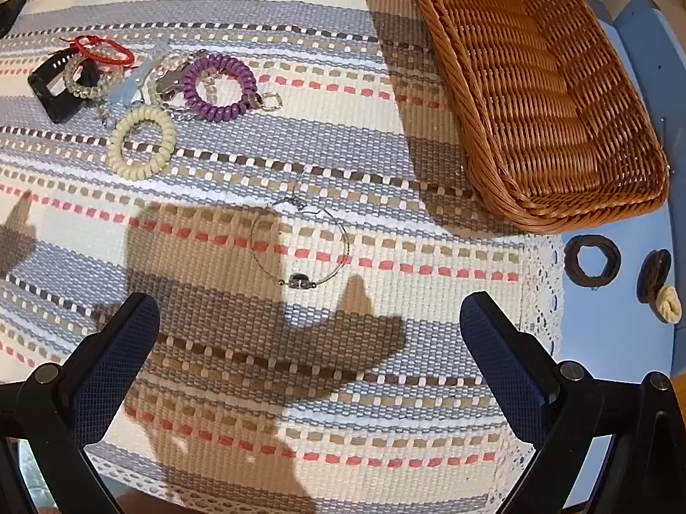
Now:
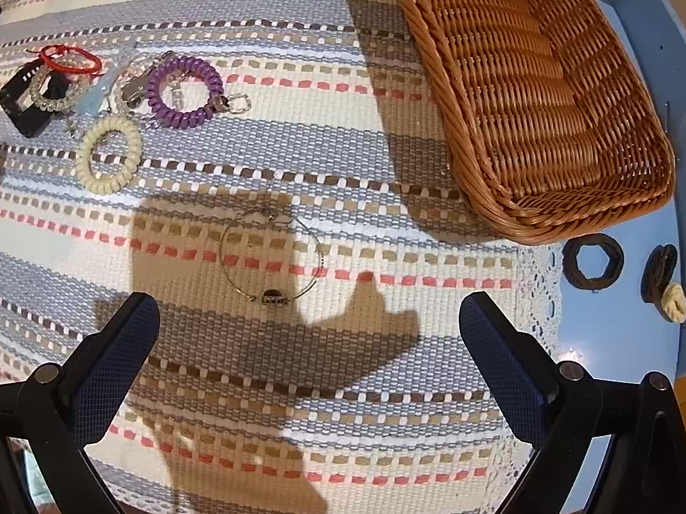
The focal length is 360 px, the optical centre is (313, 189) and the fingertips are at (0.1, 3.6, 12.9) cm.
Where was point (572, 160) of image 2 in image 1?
[574, 167]
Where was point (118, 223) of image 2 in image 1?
[148, 208]
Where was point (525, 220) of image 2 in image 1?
[534, 212]
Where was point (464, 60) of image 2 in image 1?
[478, 73]
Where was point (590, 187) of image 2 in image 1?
[591, 191]
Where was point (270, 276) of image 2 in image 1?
[298, 262]
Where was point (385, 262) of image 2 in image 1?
[405, 252]
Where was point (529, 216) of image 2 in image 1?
[538, 208]
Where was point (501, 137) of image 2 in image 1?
[510, 144]
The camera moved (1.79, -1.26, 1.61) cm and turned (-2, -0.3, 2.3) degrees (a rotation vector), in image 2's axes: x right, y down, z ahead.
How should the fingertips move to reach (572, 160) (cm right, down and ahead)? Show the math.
In image 1: (574, 167)
Lens distortion: too large to triangulate
Depth by eye ≈ 20.5 cm
Right of the camera ≈ 18.4 cm
Down from the camera ≈ -2.1 cm
From the fingertips = (right, down, depth) - fingertips = (18.4, -2.1, 20.5) - (0.1, 3.6, 12.9) = (18.3, -5.7, 7.6) cm
Between the fingers? no
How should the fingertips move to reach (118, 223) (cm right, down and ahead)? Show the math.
In image 1: (148, 208)
Lens distortion: too large to triangulate
Depth by eye ≈ 20.7 cm
Right of the camera ≈ -12.6 cm
Down from the camera ≈ 2.2 cm
From the fingertips = (right, down, depth) - fingertips = (-12.6, 2.2, 20.7) - (0.1, 3.6, 12.9) = (-12.7, -1.4, 7.8) cm
Between the fingers? no
